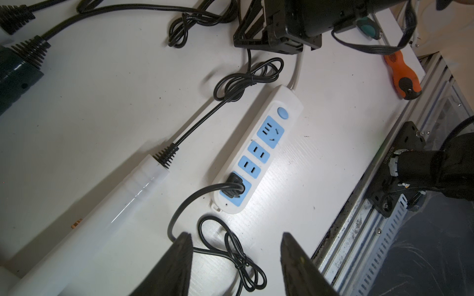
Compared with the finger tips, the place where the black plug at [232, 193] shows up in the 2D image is higher.
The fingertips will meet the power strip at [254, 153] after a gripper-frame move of 2.5 cm to the right, 2.2 cm down and 13.7 cm forward.
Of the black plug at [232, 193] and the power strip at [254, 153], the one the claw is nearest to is the black plug.
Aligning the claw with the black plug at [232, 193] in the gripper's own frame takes 0.4 cm to the left and 5.4 cm down.
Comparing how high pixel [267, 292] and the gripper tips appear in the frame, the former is lower.
